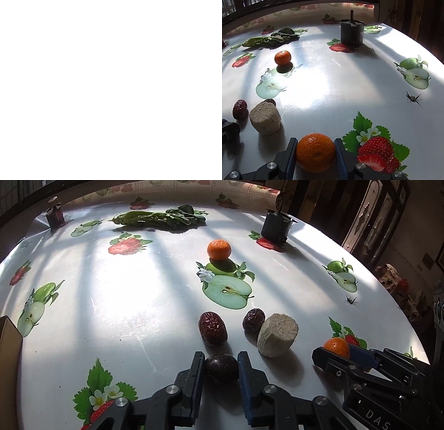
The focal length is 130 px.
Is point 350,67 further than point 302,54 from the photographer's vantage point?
No

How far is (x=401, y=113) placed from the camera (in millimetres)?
151

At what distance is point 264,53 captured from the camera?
0.284 meters

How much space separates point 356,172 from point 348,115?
82mm

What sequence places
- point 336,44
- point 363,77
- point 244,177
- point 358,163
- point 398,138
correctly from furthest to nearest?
point 336,44 > point 363,77 > point 398,138 > point 358,163 > point 244,177

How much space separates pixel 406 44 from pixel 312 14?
1.267ft

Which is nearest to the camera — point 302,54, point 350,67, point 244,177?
point 244,177

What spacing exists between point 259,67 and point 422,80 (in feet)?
1.056

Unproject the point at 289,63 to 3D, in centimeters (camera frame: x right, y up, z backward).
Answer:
(-8.5, 5.5, -24.0)

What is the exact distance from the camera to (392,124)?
0.458ft

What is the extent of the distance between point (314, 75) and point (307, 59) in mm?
58

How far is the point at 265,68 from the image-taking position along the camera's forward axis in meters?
0.230

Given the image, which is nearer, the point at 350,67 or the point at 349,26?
the point at 350,67

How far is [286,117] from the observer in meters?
0.146

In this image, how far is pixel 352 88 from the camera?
0.603 ft

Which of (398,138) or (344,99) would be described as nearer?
(398,138)

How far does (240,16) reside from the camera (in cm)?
84.4

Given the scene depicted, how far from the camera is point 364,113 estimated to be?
5.98 inches

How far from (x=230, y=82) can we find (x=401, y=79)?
335 mm

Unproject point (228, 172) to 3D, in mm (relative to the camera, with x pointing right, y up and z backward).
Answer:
(-117, -90, -84)

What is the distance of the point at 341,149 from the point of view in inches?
3.75

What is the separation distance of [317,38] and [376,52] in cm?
16.4

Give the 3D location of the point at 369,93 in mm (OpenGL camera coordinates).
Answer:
(52, -4, -177)
